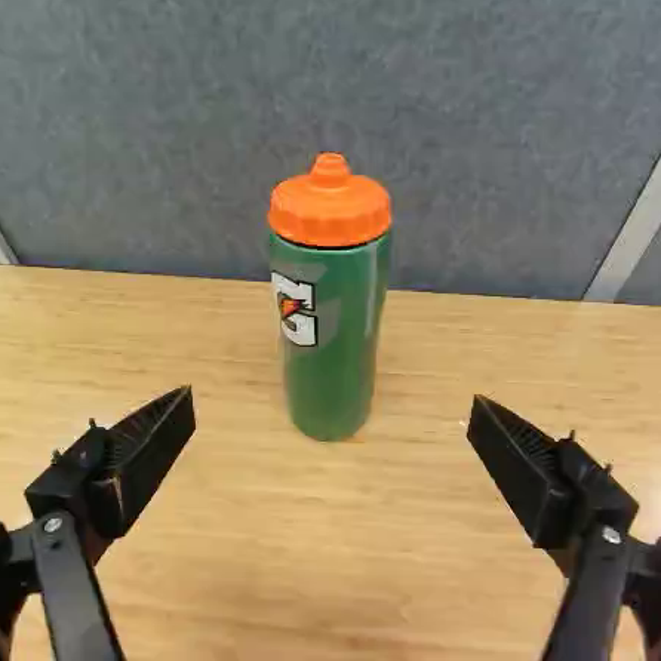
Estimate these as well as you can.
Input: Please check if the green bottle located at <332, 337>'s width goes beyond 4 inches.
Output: no
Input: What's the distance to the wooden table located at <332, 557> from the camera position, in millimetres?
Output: 233 millimetres
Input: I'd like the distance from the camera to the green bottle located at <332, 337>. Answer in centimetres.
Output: 21.9 centimetres
